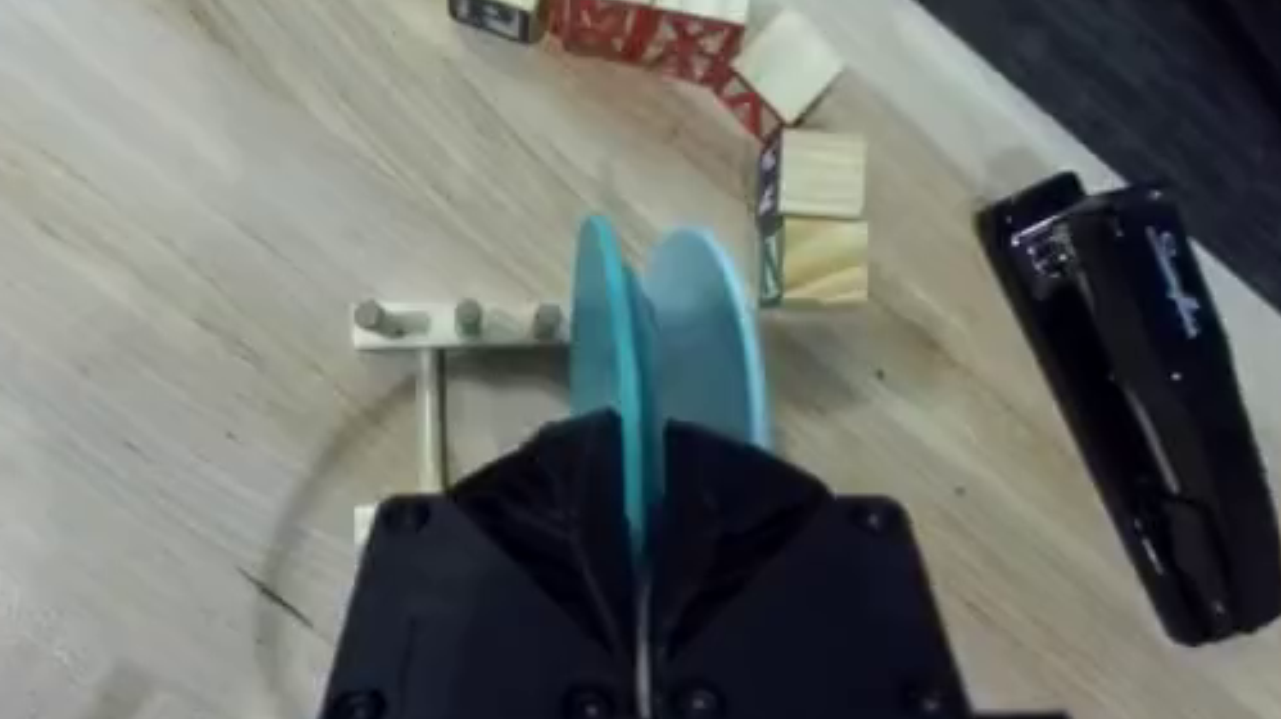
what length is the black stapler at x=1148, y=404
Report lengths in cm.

17.6

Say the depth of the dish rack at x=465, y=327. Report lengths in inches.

11.8

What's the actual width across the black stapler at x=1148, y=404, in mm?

62

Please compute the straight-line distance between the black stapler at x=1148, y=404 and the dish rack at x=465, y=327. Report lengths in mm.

234

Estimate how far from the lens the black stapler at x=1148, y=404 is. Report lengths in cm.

32.4

